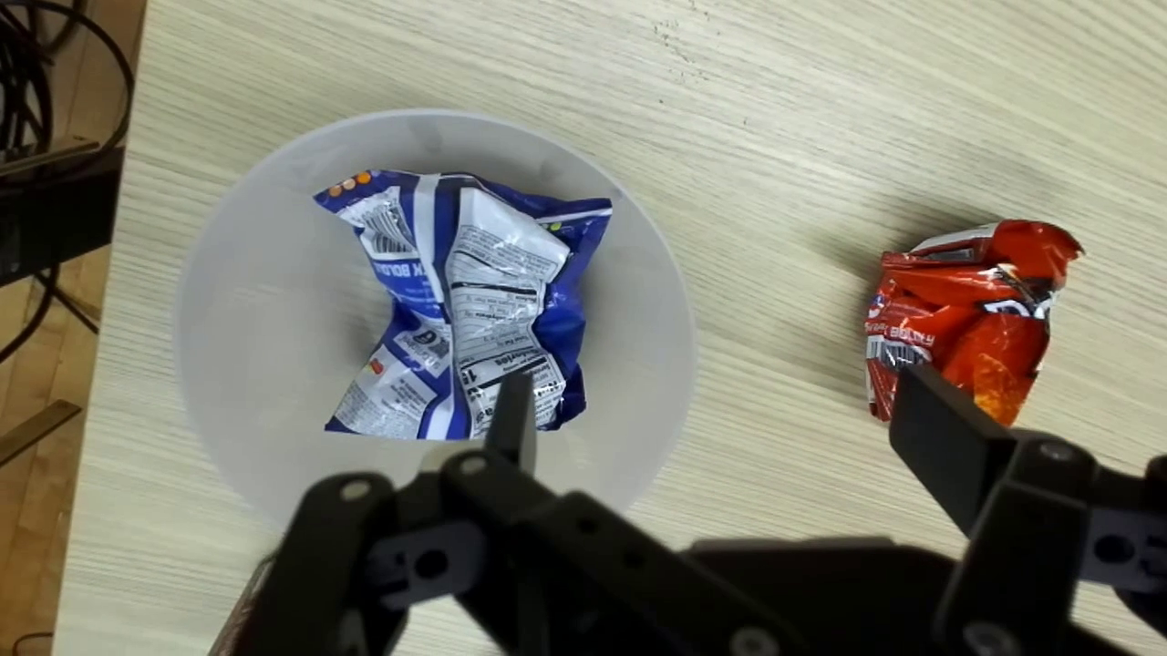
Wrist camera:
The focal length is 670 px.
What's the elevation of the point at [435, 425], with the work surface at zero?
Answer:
roughly 0.068 m
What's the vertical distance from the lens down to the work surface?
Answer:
roughly 0.330 m
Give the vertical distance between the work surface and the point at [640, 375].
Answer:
roughly 0.049 m
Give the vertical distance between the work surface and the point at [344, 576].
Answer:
roughly 0.257 m
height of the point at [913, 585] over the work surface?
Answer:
roughly 0.265 m
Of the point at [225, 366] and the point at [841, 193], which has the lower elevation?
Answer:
the point at [841, 193]
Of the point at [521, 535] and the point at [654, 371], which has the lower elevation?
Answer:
the point at [654, 371]
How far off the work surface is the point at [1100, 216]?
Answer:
roughly 0.000 m
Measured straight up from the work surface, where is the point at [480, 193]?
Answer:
roughly 0.052 m
